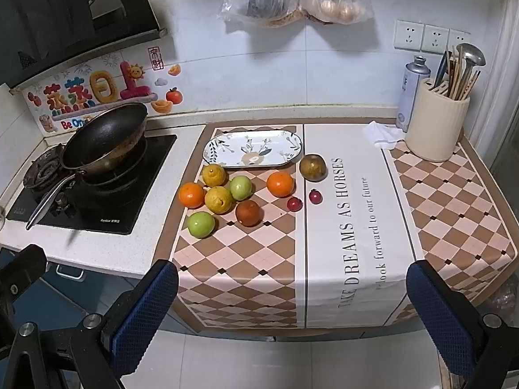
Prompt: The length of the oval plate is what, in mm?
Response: Probably 278 mm.

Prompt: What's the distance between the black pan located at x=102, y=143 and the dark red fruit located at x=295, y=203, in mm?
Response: Estimated: 658 mm.

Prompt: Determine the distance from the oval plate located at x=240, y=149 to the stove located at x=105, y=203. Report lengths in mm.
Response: Around 426 mm.

